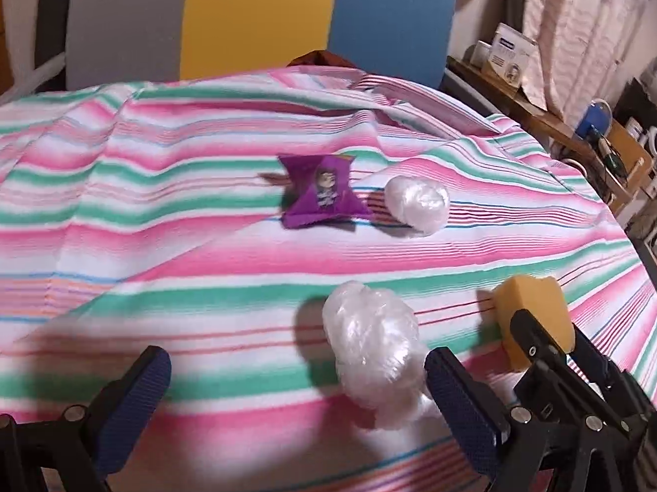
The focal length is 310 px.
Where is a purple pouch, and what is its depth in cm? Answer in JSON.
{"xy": [319, 177], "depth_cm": 18.0}
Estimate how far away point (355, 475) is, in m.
0.11
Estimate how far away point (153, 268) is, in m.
0.15
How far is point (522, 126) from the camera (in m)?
0.65
